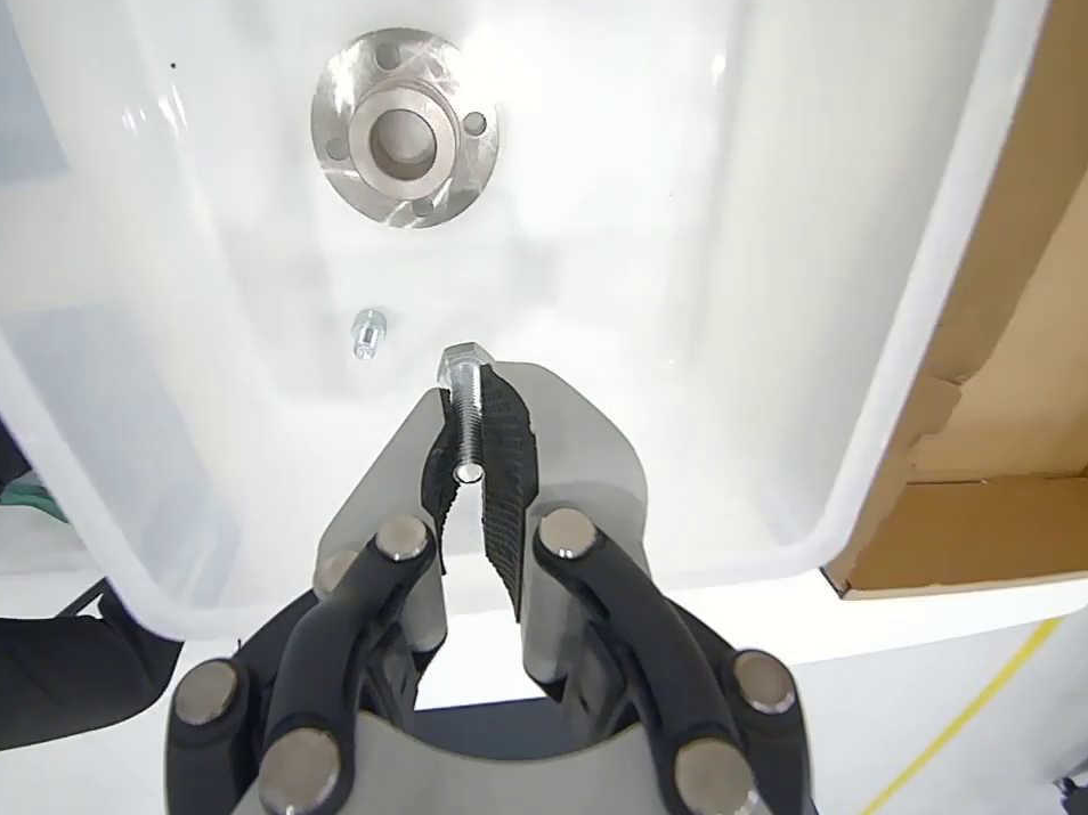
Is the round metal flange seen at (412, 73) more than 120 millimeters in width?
no
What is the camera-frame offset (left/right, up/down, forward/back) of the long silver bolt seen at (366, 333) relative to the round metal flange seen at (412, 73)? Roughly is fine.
left: 24 millimeters; down: 70 millimeters; forward: 43 millimeters
